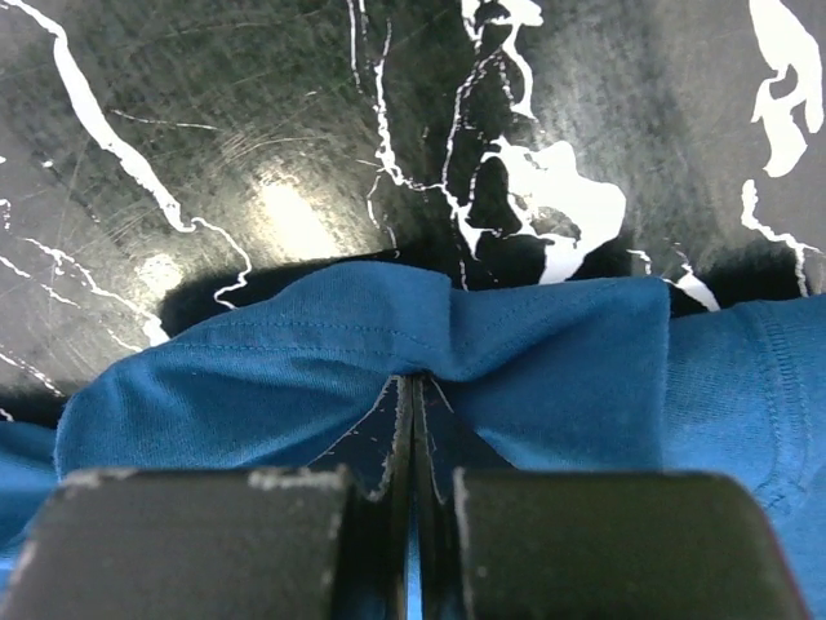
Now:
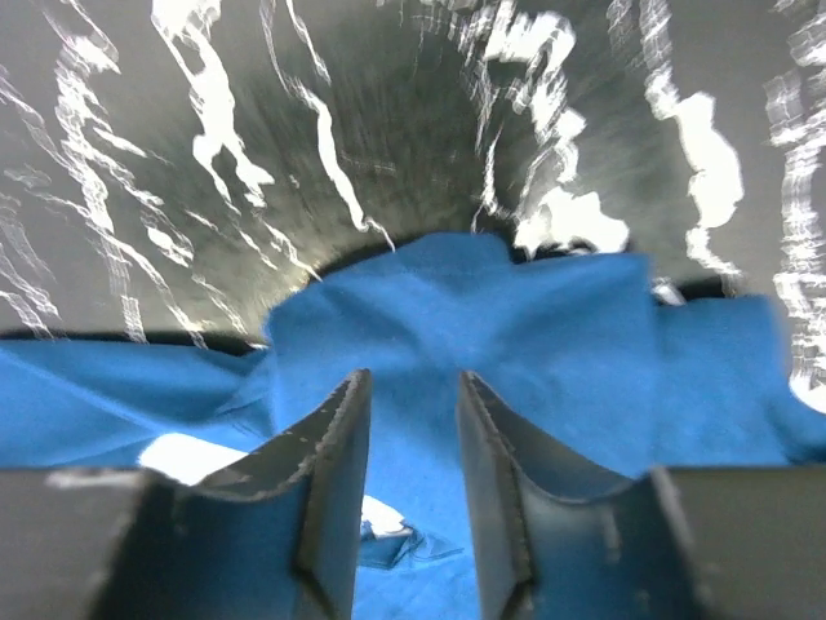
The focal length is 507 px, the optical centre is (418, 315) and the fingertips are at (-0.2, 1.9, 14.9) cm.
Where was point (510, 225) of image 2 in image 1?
[432, 202]
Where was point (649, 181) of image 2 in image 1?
[668, 106]
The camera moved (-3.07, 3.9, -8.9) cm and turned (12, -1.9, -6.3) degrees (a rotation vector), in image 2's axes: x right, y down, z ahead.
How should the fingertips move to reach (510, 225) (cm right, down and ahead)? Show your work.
Match in image 1: (432, 202)
Lens distortion: small
Without the rotation = (432, 202) rotated by (-12, 1.9, 6.3) degrees = (455, 313)
Shift in y = 313 − 225 = 88 px
Pixels from centre = 313 − 315 = -2 px
Depth = (focal length × move down − pixels from centre × move ahead) / shift = (507 × 3.9 − (-2) × (-8.9)) / 88 = (1977.3 − 17.8) / 88 = 1959.5 / 88 = 22.3 cm
Right of the camera = (x − centre x) × depth / focal length = (510 − 418) × 22.3 / 507 = 4.0 cm
Down from the camera = (y − centre y) × depth / focal length = (225 − 315) × 22.3 / 507 = -4.0 cm
From the fingertips = (right, down, depth) − fingertips = (4.0, -4.0, 22.3) − (-0.2, 1.9, 14.9) = (4.2, -5.9, 7.4) cm
Is that point where the fingertips would close? no
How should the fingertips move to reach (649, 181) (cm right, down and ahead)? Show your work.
Match in image 1: (668, 106)
Lens distortion: small
Without the rotation = (668, 106) rotated by (-12, 1.9, 6.3) degrees = (690, 247)
Shift in y = 247 − 181 = 66 px
Pixels from centre = 247 − 315 = -68 px
Depth = (focal length × move down − pixels from centre × move ahead) / shift = (507 × 3.9 − (-68) × (-8.9)) / 66 = (1977.3 − 605.2) / 66 = 1372.1 / 66 = 20.8 cm
Right of the camera = (x − centre x) × depth / focal length = (649 − 418) × 20.8 / 507 = 9.5 cm
Down from the camera = (y − centre y) × depth / focal length = (181 − 315) × 20.8 / 507 = -5.5 cm
From the fingertips = (right, down, depth) − fingertips = (9.5, -5.5, 20.8) − (-0.2, 1.9, 14.9) = (9.7, -7.4, 5.9) cm
Is that point where the fingertips would close? no
